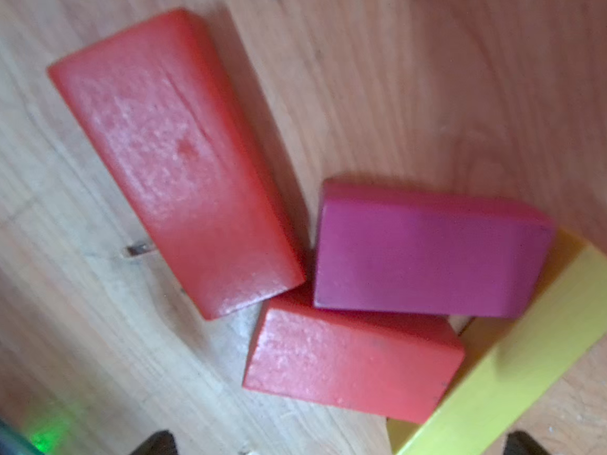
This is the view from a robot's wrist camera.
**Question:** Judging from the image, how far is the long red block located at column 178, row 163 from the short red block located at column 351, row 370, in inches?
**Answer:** 2.7

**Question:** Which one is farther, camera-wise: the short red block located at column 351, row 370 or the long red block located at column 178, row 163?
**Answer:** short red block

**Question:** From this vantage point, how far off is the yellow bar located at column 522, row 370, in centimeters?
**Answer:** 11.2

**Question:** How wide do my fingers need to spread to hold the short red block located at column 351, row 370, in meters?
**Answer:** 0.030

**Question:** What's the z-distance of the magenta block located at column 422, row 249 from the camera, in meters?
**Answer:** 0.091

